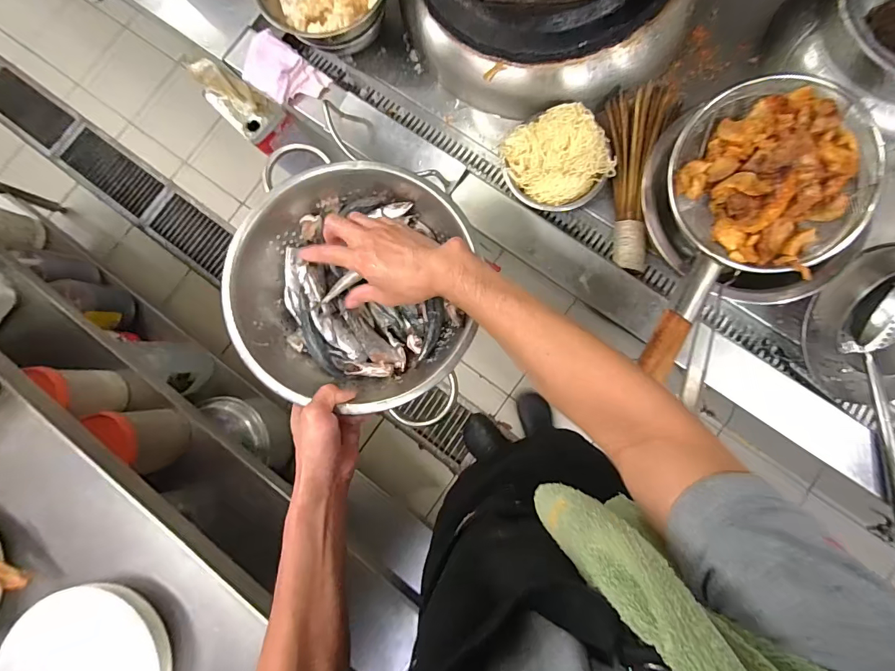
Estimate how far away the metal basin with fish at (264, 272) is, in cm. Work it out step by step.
Edges: (347, 160), (347, 414)
Physical size across the line of sight ≈ 29.0 cm
Size in pixels = 414 - 160 = 254 px
Focal length ≈ 430 px
Distance from the camera = focal length × physical size / size in pixels = 430 × 29.0 / 254 = 49.1 cm
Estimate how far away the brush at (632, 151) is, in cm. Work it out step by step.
Edges: (659, 82), (620, 269)
Physical size across the line of sight ≈ 29.9 cm
Size in pixels = √((659 - 620)² + (269 - 82)²) = 191 px
Distance from the camera = focal length × physical size / size in pixels = 430 × 29.9 / 191 = 67.3 cm
